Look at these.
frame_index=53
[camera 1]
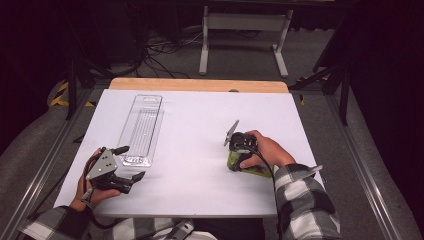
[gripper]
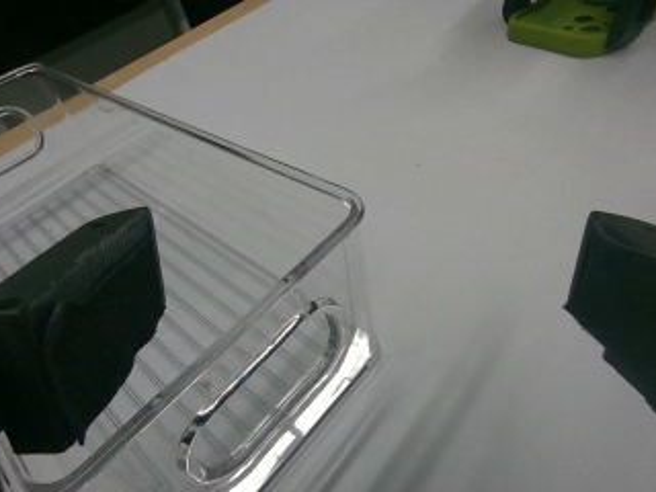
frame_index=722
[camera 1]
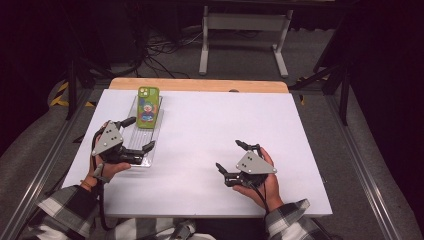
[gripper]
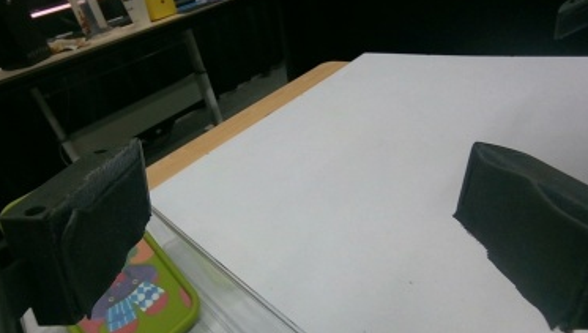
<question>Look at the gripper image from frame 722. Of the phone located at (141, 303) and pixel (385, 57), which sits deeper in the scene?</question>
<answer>pixel (385, 57)</answer>
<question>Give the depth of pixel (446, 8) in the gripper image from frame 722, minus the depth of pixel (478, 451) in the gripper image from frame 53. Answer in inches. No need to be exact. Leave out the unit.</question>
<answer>30</answer>
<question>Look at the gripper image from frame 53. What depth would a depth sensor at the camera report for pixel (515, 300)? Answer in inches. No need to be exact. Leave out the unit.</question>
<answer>7</answer>
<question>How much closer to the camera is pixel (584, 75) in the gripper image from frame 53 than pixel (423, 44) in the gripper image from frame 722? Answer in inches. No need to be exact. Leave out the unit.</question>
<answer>30</answer>
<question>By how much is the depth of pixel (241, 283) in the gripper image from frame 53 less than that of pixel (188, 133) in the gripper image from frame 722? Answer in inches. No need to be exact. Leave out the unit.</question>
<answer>74</answer>
